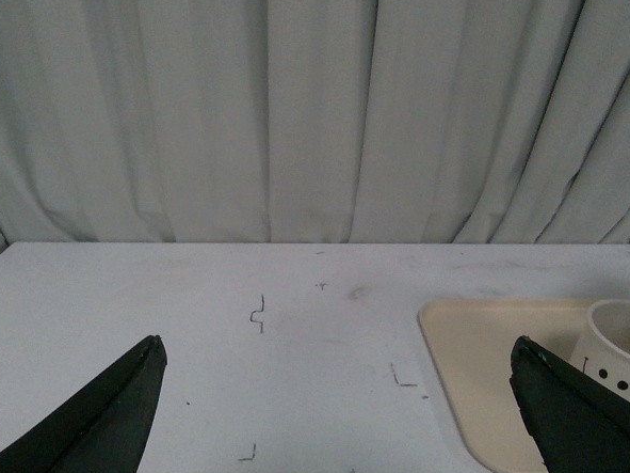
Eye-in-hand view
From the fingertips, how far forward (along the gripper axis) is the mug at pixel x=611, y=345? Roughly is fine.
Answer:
Close to 18 centimeters.
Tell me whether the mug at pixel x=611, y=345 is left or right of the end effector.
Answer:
Looks like right.
